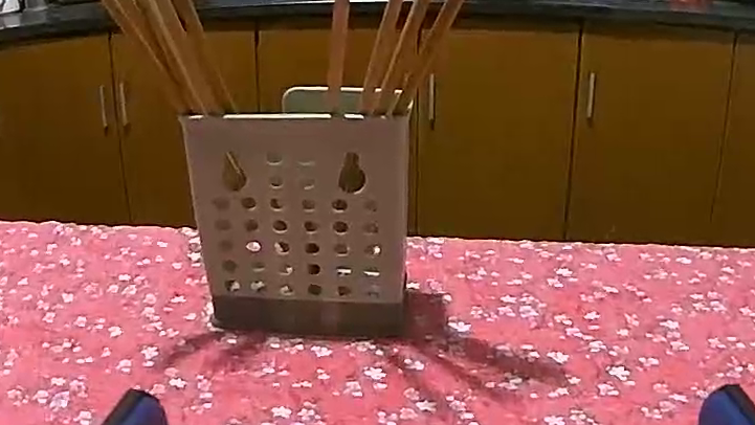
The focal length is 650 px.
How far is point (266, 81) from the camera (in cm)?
144.9
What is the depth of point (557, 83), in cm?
148.8
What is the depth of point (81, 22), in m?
1.363
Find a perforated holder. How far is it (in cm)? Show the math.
Location: (301, 199)
Endpoints: (200, 224), (406, 224)
Apparent size = 406 - 200 = 206 px
Actual size ≈ 12.6 cm
Depth = focal length · actual size / apparent size = 650 · 12.6 / 206 = 39.8 cm
